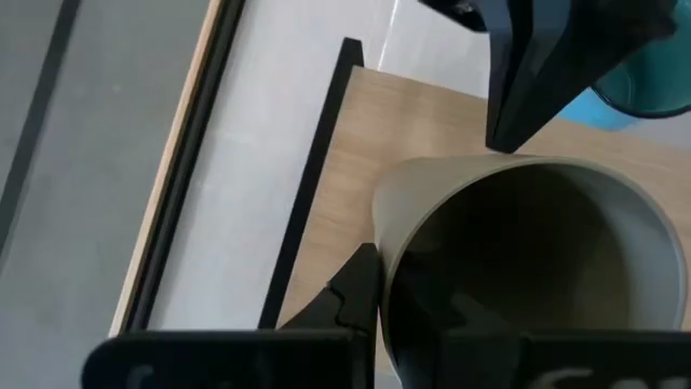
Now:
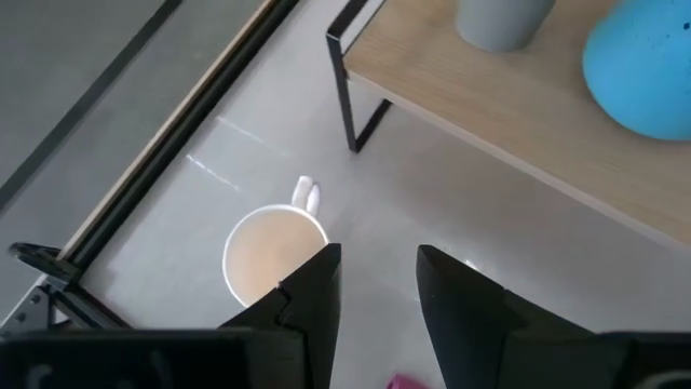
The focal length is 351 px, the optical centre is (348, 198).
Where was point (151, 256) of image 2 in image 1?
out of view
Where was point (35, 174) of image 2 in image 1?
[2, 262]
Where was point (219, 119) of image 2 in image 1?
[170, 292]
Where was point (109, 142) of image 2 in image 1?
[64, 207]
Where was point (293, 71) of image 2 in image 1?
[226, 219]
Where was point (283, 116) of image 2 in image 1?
[233, 273]
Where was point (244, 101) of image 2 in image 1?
[188, 265]
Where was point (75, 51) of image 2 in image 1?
out of view
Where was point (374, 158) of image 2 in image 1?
hidden
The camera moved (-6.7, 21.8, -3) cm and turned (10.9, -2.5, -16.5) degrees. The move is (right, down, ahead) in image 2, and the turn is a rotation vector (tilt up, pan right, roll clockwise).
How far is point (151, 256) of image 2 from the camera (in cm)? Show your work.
Match in image 1: out of view, so can't triangulate
Depth: about 37.8 cm
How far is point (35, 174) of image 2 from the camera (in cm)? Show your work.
Match in image 1: (2, 262)
Lens distortion: small
Corrected for the turn = (2, 262) rotated by (-10.9, 2.5, 16.5) degrees = (10, 229)
Shift in y = 229 - 174 = 55 px
Pixels from centre = 229 - 198 = 31 px
Depth = (focal length * move down - pixels from centre * move ahead) / shift = (351 * 21.8 - 31 * (-3)) / 55 = (7651.8 - (-93)) / 55 = 7744.8 / 55 = 140.8 cm
